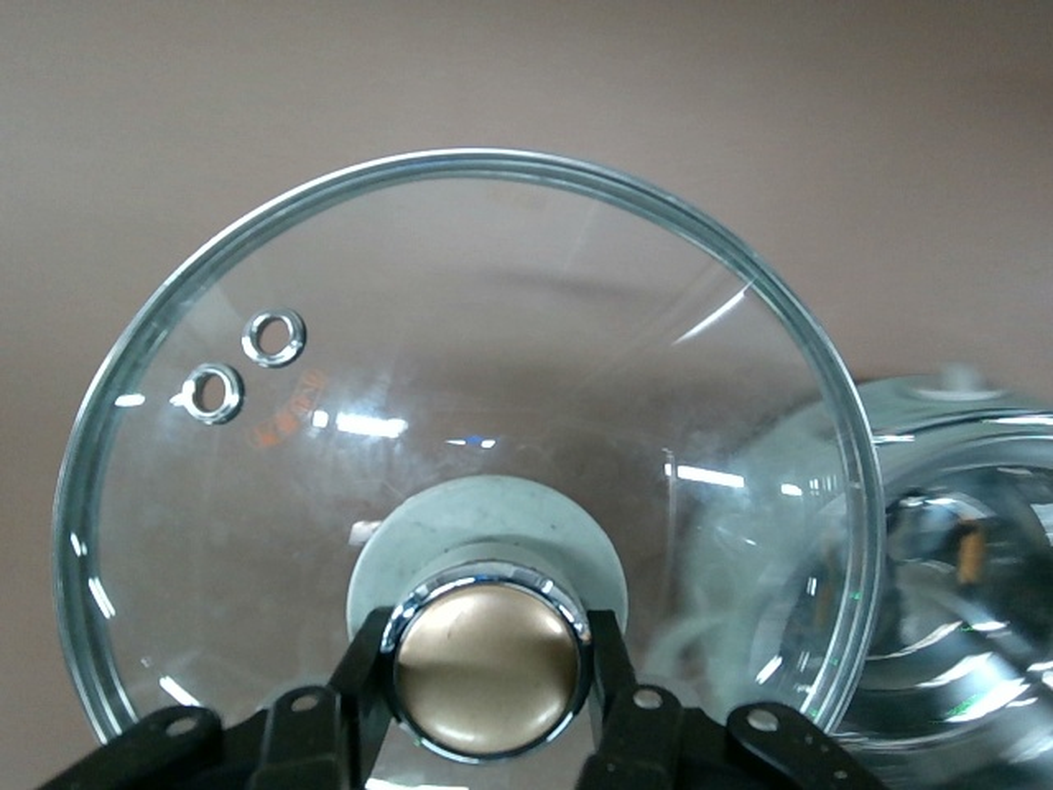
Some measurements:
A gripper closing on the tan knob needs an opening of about 3.7 cm.
